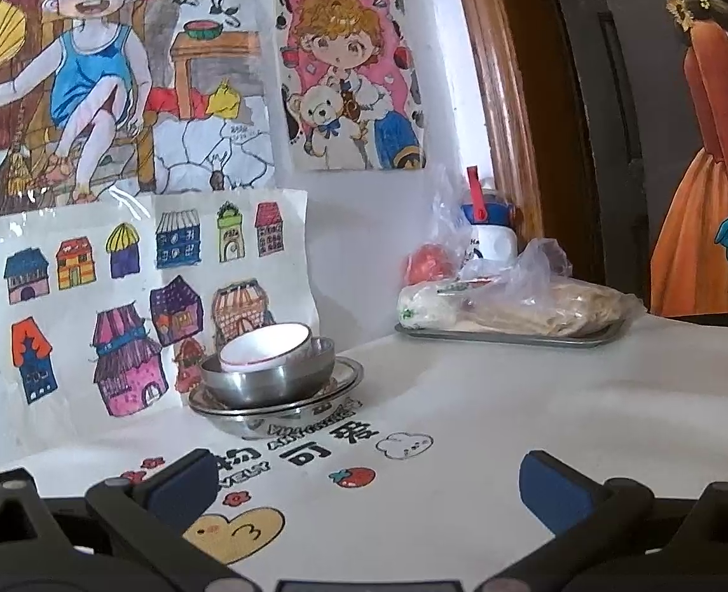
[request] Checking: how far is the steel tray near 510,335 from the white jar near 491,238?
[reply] 18.8 centimetres
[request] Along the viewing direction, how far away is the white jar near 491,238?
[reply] 67.6 centimetres
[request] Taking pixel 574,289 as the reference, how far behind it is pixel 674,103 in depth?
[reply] 23.2 centimetres
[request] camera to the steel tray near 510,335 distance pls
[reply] 54.3 centimetres
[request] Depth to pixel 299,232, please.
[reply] 58.8 centimetres
